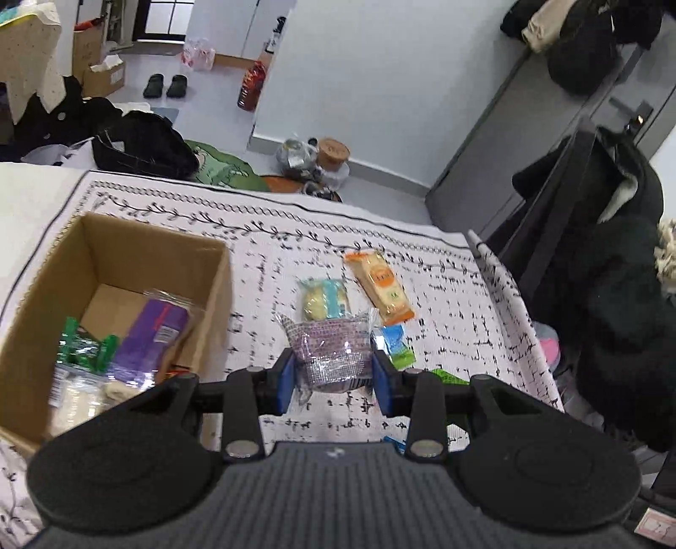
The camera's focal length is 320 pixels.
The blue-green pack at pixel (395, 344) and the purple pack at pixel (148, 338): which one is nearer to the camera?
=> purple pack
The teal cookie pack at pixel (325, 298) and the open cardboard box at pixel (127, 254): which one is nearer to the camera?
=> open cardboard box
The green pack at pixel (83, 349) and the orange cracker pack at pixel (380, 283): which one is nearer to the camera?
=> green pack
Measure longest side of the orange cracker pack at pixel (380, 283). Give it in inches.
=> 4.0
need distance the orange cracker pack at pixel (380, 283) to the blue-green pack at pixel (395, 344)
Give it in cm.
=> 7.9
